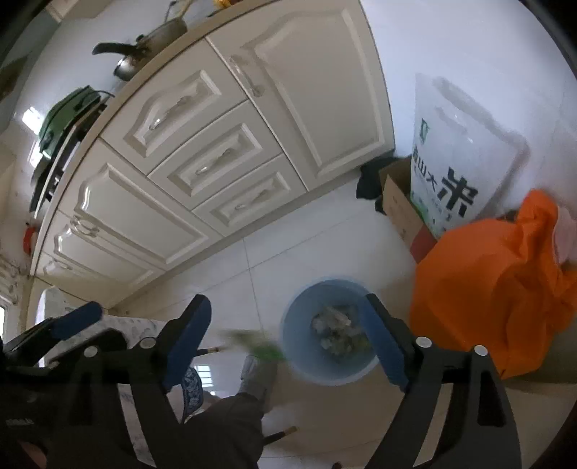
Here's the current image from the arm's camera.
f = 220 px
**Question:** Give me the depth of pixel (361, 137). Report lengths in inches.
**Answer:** 28.5 inches

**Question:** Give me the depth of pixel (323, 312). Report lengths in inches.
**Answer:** 25.1 inches

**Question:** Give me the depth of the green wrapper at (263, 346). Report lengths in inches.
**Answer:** 29.1 inches

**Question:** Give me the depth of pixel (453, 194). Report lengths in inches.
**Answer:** 13.9 inches

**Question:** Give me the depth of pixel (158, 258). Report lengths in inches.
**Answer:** 37.7 inches

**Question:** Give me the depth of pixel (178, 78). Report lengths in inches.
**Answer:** 16.1 inches

